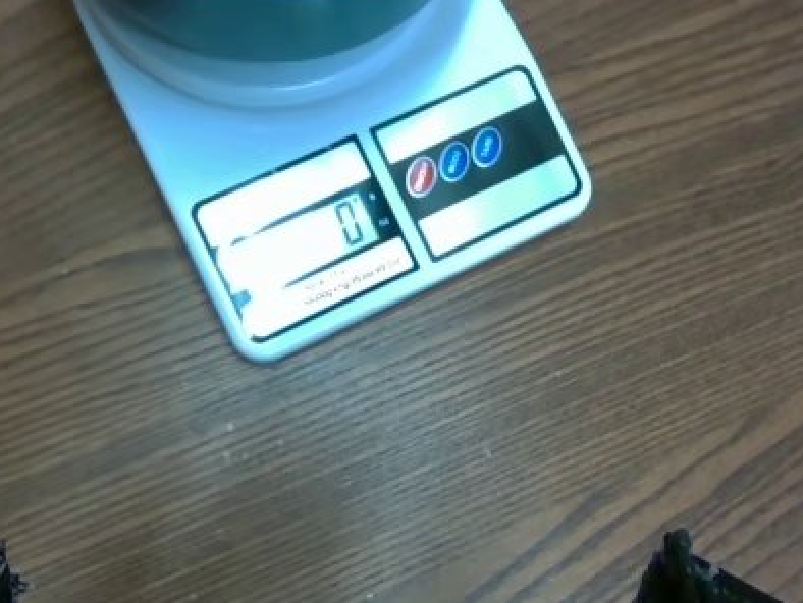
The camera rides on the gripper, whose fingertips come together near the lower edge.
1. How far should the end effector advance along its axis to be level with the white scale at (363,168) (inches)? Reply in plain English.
The fingertips would come level with the white scale after a forward move of 7.0 inches.
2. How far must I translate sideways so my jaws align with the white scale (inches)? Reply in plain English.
Seen from the wrist camera, the white scale is offset from the fingertips by 0.4 inches right.
